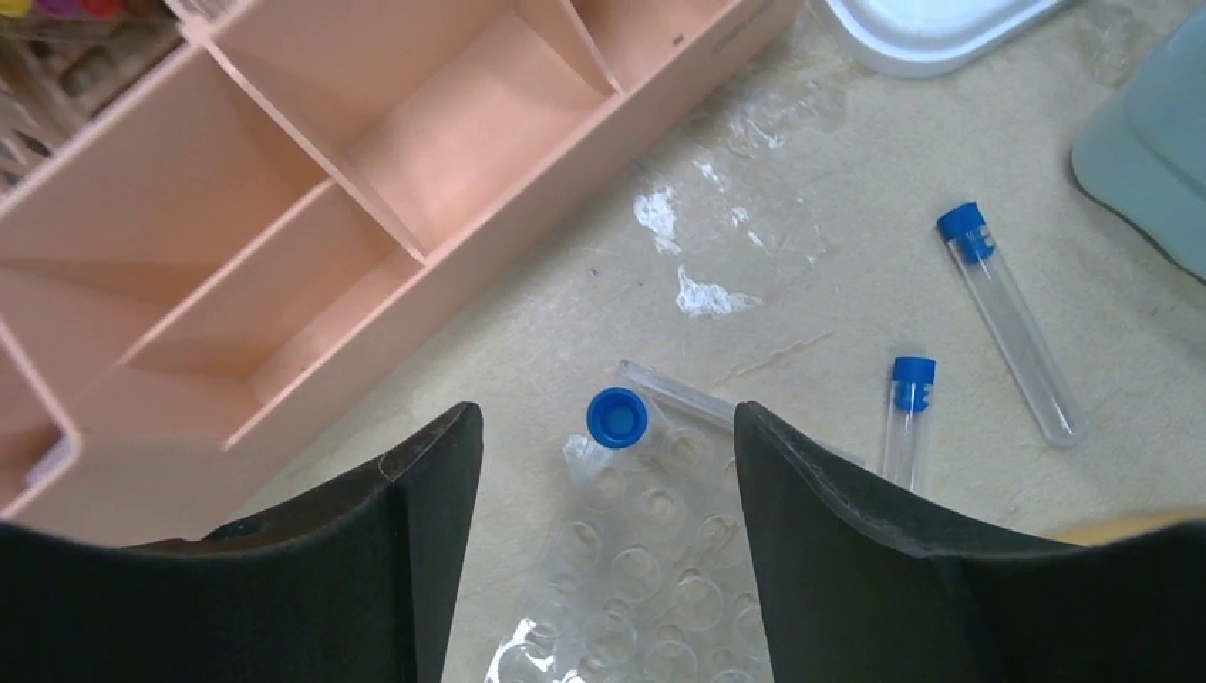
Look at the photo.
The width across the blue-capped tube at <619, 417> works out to thirteen millimetres.
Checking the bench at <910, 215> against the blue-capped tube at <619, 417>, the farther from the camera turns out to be the bench.
